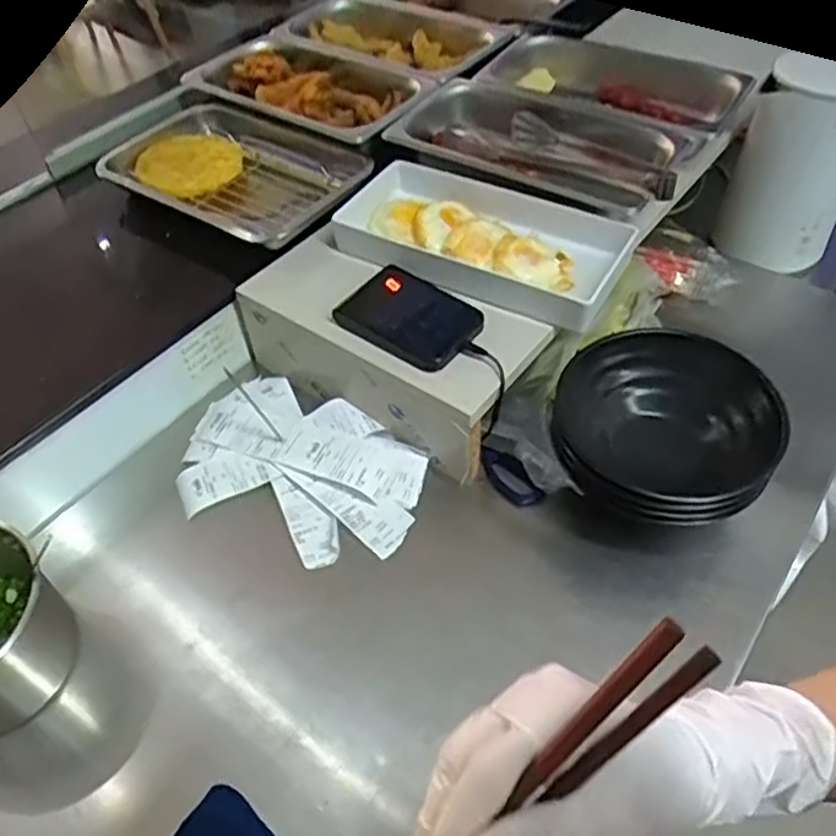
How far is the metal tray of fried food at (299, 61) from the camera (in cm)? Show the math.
Opposite edges: (181, 79), (425, 89)
Real span ≈ 32.0 cm
Span in pixels = √((425 − 181)² + (89 − 79)²) = 244 px
Focal length ≈ 720 px
Depth = focal length × real span ÷ span in pixels = 720 × 32.0 ÷ 244 = 94.4 cm
